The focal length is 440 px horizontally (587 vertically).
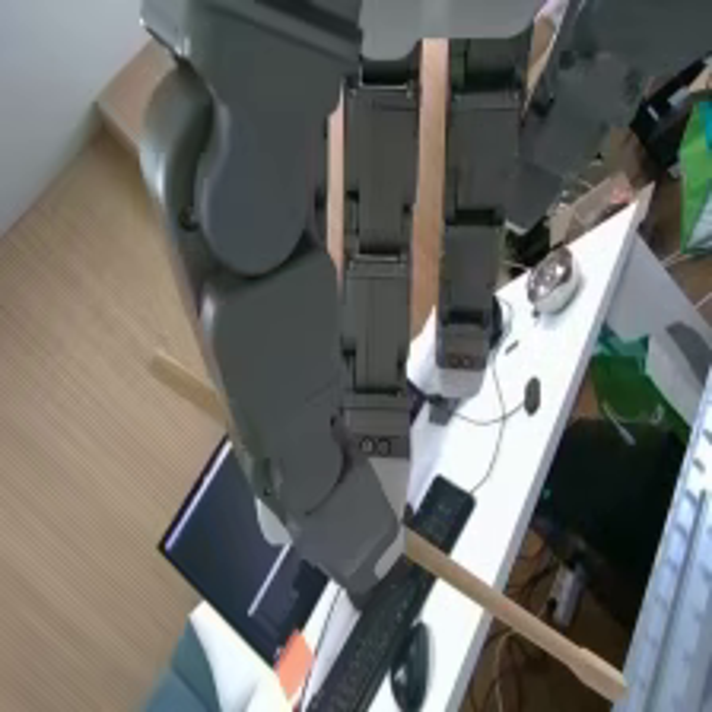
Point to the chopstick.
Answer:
(516, 618)

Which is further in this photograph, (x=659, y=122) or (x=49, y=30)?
(x=659, y=122)

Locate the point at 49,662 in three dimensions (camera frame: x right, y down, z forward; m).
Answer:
(-1.520, 1.136, 2.112)

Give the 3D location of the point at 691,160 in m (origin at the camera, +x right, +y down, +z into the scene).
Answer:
(1.327, -0.586, 1.732)

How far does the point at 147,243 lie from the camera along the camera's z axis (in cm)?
256.3

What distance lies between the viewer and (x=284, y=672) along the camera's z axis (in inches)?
34.63

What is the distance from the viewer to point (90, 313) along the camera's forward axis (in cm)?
241.6

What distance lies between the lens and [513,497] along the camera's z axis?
27.24 inches

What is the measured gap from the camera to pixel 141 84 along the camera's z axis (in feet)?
8.092

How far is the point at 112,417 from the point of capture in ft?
7.794

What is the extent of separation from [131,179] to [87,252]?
416 mm

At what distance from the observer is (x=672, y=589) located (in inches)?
13.52

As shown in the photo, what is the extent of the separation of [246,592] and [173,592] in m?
1.718

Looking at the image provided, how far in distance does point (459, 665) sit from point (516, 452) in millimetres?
283

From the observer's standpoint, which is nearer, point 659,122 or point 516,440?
point 516,440

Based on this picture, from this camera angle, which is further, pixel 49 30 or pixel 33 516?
pixel 33 516

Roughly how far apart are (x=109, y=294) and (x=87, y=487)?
2.660 feet

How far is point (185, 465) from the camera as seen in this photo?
8.046ft
